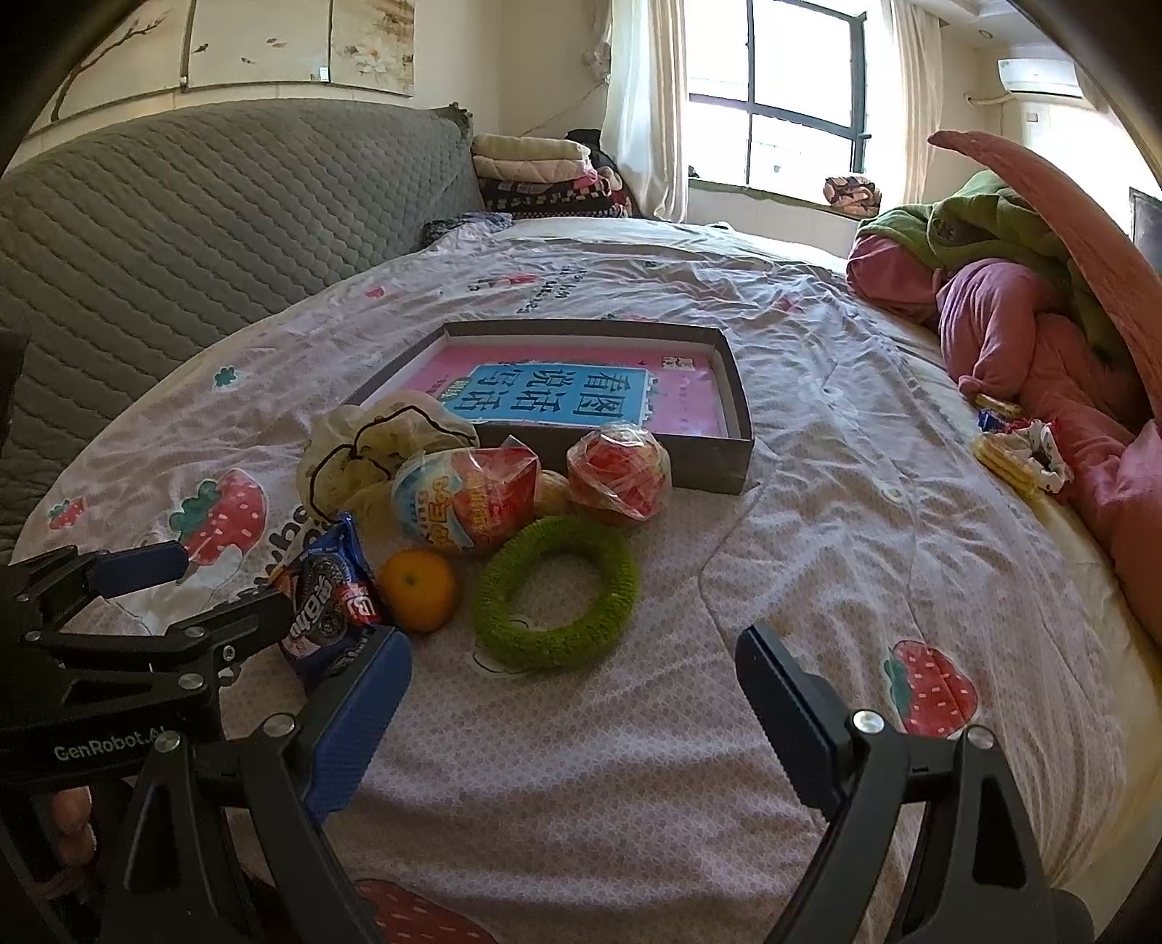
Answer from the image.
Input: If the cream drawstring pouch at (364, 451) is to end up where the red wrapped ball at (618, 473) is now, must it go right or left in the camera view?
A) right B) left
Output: A
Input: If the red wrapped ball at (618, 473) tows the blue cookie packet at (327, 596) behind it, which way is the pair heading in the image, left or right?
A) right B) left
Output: A
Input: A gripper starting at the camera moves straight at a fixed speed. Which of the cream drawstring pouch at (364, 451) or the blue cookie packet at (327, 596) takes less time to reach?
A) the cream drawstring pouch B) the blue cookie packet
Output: B
